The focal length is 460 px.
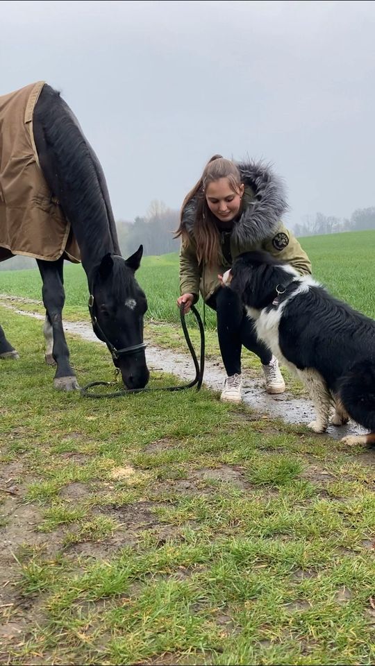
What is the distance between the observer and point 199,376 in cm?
404

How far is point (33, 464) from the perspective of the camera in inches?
101

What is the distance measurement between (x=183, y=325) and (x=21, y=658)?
3050 mm

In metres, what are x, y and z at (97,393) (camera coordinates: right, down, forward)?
(-0.79, 0.53, 4.04)

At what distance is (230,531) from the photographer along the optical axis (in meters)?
1.85

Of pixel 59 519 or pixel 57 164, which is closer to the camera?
pixel 59 519

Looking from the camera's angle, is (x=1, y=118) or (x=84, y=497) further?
(x=1, y=118)

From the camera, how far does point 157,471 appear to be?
2.41 meters

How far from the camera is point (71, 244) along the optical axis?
179 inches

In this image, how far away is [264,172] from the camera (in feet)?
12.0

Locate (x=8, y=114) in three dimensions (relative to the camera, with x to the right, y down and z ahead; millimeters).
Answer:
(-1746, -2133, 4492)

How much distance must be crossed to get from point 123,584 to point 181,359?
4.45 m

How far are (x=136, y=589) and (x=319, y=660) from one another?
0.59m

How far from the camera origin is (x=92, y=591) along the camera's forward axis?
149 centimetres

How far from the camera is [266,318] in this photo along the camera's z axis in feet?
11.1

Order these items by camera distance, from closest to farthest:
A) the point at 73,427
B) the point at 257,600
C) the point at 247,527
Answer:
1. the point at 257,600
2. the point at 247,527
3. the point at 73,427

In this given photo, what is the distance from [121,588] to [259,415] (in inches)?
87.1

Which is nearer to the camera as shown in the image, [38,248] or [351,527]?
[351,527]

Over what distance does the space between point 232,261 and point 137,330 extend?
3.31 ft

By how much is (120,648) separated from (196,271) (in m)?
3.25

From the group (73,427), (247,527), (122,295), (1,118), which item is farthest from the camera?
(1,118)

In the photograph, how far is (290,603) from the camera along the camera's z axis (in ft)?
4.75

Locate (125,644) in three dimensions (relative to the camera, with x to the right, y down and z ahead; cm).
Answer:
(-17, 86, 127)
